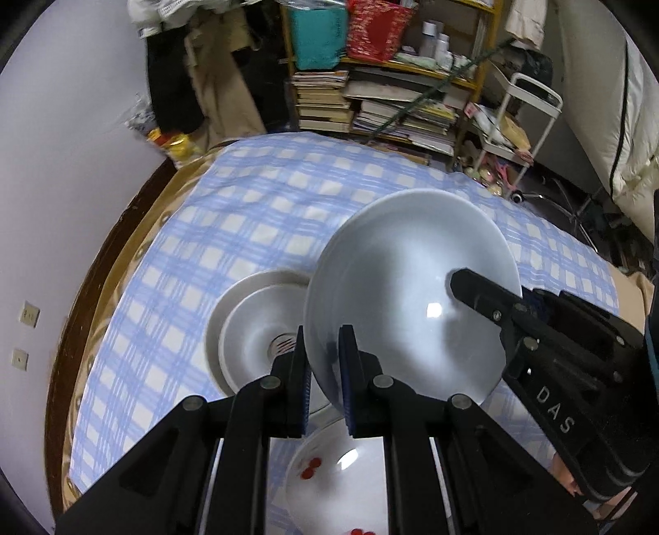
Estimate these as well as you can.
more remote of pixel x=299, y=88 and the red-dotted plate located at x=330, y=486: Pixel x=299, y=88.
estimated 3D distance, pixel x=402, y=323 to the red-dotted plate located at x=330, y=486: 0.203 metres.
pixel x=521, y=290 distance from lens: 0.108 metres.
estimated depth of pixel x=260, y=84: 0.789 metres.
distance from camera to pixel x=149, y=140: 0.726 metres.
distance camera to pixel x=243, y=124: 0.872 metres.
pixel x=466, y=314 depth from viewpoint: 0.139 metres.
